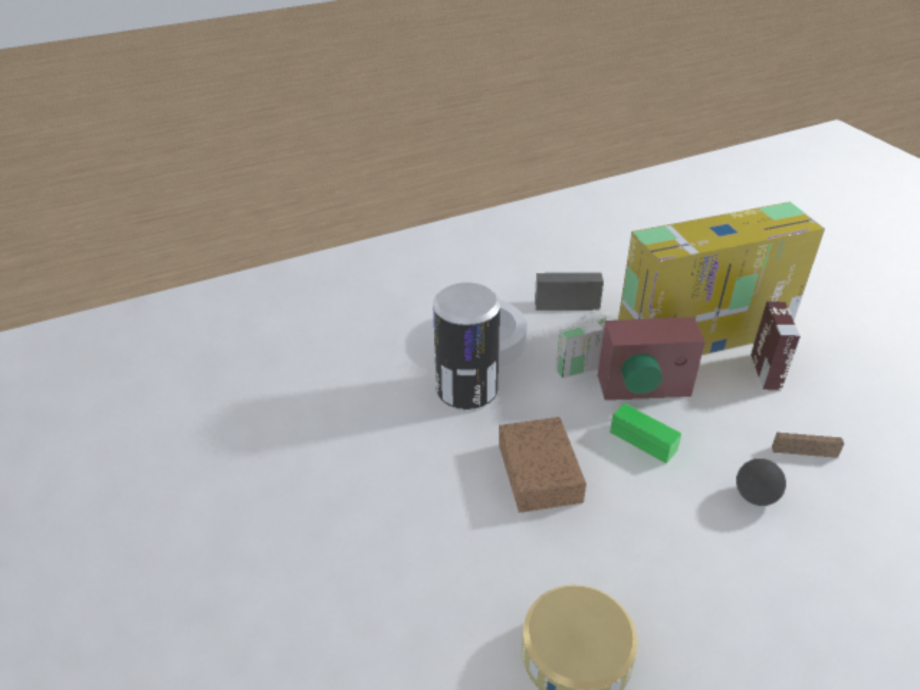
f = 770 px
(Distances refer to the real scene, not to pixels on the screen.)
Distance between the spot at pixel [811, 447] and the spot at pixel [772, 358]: 10 centimetres
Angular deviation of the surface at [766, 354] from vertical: 1°
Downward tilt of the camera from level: 40°
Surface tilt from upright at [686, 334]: 89°
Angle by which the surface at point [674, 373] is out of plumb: 1°
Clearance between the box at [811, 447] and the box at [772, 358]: 8 centimetres
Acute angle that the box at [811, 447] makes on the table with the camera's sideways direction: 7°
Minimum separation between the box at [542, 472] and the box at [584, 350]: 9 centimetres
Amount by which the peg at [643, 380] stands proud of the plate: 2 centimetres
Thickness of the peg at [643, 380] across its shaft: 4 centimetres
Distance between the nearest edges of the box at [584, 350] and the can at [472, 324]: 7 centimetres
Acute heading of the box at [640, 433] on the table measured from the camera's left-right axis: 41°
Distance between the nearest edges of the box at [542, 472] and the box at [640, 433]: 5 centimetres
